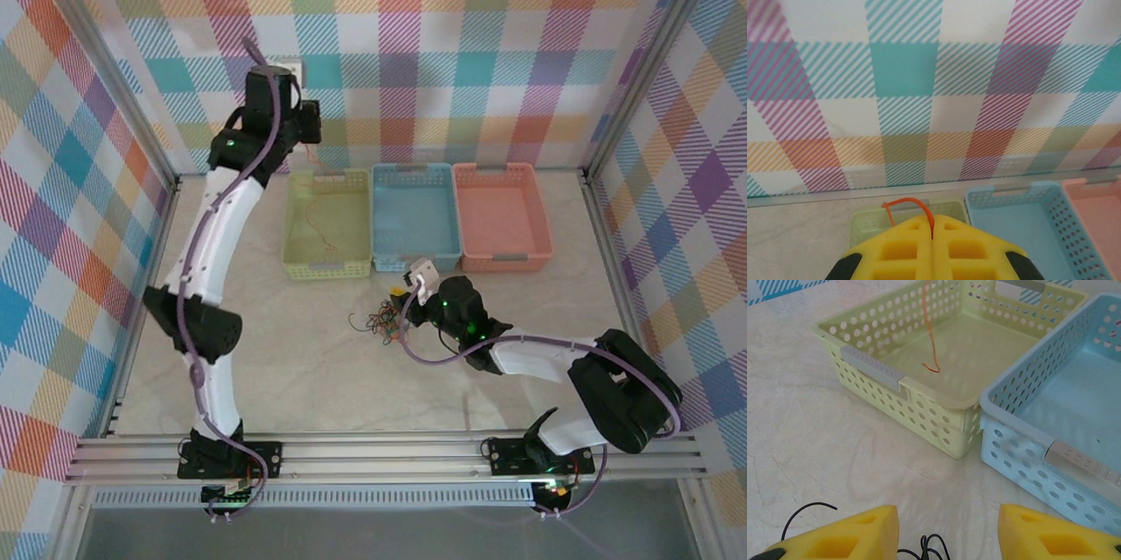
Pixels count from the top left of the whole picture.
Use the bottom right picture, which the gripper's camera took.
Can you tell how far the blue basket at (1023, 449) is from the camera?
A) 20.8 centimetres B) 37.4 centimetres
A
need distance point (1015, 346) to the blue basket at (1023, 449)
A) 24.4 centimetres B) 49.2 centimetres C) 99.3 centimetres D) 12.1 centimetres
A
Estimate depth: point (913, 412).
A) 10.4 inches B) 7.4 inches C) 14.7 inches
A
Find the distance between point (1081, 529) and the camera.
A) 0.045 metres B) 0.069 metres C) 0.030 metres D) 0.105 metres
B
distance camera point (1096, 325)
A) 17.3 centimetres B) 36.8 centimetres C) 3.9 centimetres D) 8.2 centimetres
B
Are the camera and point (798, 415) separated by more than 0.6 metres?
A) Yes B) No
B
